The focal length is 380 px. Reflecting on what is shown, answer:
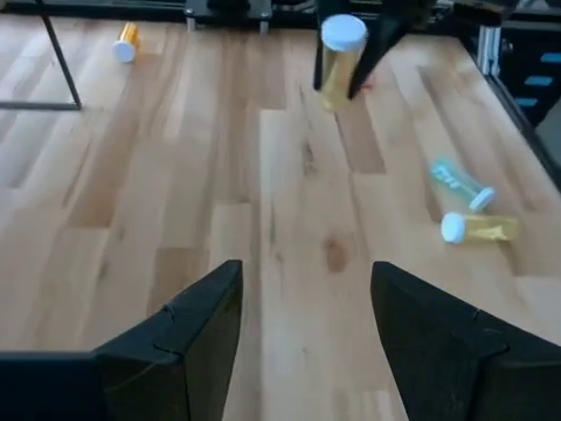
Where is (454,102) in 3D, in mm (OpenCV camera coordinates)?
(223, -139, 485)

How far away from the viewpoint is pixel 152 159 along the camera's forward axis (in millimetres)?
385

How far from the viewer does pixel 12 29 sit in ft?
1.705

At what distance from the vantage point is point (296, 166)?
393 millimetres

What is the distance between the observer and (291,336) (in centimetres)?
28.3

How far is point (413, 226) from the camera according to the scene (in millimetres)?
355

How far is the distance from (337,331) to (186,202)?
17.7cm

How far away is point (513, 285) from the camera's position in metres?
0.323

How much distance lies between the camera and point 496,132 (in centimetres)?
45.3

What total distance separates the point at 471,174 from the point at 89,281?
0.383 meters

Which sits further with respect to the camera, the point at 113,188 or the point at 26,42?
the point at 26,42

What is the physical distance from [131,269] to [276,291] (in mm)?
119

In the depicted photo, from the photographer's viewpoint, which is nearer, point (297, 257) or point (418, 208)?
point (297, 257)

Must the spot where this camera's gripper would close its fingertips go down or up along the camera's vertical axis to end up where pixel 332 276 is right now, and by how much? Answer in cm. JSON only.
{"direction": "down", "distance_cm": 3.5}

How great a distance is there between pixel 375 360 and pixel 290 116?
0.283 metres

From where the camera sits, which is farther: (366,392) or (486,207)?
(486,207)

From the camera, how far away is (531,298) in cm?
31.6

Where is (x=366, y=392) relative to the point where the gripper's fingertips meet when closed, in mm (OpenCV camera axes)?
(50, 107, 153)

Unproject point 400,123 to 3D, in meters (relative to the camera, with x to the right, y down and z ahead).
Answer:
(0.142, -0.103, 0.450)

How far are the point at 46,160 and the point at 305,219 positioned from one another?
264 mm

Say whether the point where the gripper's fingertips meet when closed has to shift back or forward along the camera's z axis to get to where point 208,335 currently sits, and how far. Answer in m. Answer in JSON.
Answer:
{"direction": "back", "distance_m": 0.042}

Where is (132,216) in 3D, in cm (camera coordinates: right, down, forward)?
(-13.3, 0.6, 34.0)

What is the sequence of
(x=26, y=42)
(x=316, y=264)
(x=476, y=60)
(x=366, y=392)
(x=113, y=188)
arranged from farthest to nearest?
1. (x=476, y=60)
2. (x=26, y=42)
3. (x=113, y=188)
4. (x=316, y=264)
5. (x=366, y=392)

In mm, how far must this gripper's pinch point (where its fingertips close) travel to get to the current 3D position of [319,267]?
215

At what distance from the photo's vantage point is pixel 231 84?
0.474 m

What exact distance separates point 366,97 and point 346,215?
0.195m

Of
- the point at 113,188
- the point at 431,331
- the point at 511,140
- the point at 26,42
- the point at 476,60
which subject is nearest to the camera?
the point at 431,331
